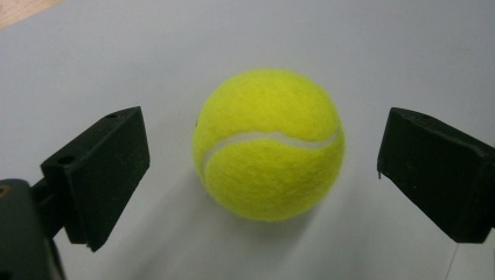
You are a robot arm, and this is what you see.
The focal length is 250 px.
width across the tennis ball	2.3 inches
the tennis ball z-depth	3.3 inches
